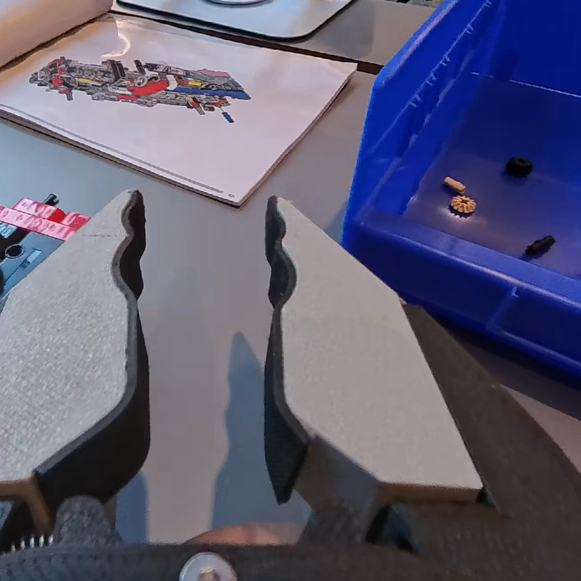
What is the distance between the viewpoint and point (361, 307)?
0.321 ft

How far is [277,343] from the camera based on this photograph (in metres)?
0.09

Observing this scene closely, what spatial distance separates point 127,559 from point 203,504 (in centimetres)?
12.8

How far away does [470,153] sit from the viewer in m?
0.33

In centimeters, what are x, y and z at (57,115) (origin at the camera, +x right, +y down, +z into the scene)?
(-16.4, -12.3, 31.2)

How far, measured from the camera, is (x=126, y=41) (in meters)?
0.39

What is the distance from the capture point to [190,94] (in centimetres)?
35.0

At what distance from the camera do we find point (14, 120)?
308mm

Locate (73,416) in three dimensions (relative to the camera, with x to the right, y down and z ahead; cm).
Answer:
(-3.2, 1.8, 6.9)

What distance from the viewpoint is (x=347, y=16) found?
0.48 m

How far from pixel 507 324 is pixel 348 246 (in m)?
0.06

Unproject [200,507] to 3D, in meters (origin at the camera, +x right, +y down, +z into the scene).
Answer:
(-0.032, 0.073, 0.171)

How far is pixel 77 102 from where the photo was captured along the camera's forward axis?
12.75 inches

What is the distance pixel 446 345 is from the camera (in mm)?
92
